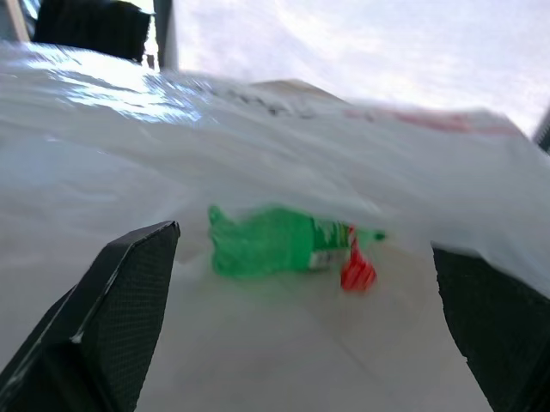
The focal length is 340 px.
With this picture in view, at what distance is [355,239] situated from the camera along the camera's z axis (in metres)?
0.242

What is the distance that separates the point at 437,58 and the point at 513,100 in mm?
158

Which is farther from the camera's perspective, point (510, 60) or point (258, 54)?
point (258, 54)

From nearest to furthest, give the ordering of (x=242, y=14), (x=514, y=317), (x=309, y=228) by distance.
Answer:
1. (x=514, y=317)
2. (x=309, y=228)
3. (x=242, y=14)

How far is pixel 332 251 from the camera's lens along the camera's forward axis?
24.2 cm

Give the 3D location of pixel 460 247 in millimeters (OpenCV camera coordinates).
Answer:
(49, 11, 87)

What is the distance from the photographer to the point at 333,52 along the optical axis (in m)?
0.781

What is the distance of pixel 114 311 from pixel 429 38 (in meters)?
0.764

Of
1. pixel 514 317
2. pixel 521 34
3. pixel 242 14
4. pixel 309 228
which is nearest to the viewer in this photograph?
pixel 514 317

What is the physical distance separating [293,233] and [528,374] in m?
0.174

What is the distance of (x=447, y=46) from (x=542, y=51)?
149 millimetres

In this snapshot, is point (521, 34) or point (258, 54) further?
point (258, 54)

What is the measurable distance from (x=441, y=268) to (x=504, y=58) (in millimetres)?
666

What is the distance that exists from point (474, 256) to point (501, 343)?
0.020 meters

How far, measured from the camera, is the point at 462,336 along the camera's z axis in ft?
0.277

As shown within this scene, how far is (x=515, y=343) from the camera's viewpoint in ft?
0.222

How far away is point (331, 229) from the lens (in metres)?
0.235

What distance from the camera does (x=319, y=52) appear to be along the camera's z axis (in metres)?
0.802

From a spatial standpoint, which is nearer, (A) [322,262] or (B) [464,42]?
(A) [322,262]

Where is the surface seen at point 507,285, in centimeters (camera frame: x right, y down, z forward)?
(5.0, 1.7, 7.0)

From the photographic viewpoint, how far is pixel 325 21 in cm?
77.7

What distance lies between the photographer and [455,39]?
2.051ft

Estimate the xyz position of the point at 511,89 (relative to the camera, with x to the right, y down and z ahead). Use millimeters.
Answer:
(423, -203, 585)
